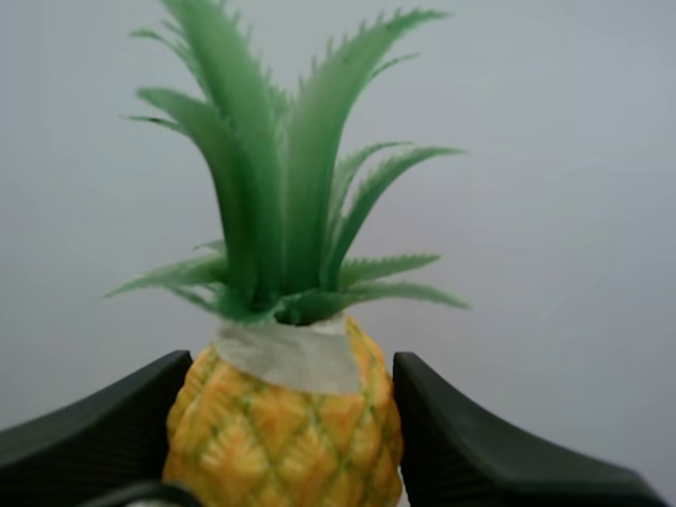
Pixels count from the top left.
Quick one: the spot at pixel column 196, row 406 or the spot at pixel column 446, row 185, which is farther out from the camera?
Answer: The spot at pixel column 446, row 185
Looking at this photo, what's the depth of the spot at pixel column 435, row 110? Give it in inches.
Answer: About 16.7 inches
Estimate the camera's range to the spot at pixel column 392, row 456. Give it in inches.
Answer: About 3.7 inches
